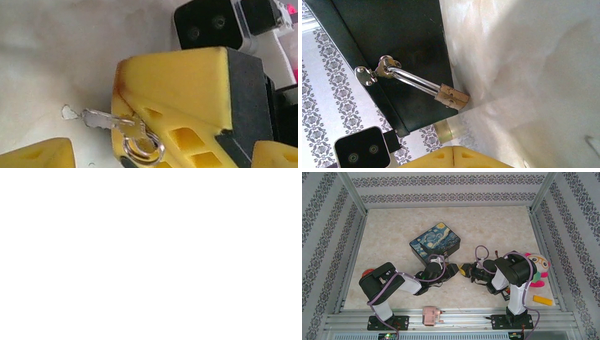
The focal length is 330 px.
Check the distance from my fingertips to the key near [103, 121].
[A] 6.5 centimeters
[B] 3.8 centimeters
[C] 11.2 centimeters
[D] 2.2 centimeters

B

